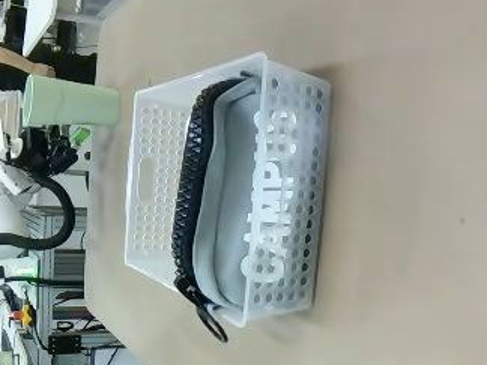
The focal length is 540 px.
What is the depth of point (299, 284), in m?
0.44
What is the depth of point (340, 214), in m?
0.42
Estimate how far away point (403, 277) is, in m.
0.36
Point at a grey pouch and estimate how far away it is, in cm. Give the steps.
Location: (212, 209)
Edges: (204, 325), (222, 82)
Size in the image = sqrt((222 - 204)^2 + (325 - 82)^2) = 244 px
Physical size ≈ 20.4 cm
Distance = focal length * physical size / size in the image = 540 * 20.4 / 244 = 45.1 cm
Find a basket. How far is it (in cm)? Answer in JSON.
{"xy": [281, 224], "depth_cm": 42.2}
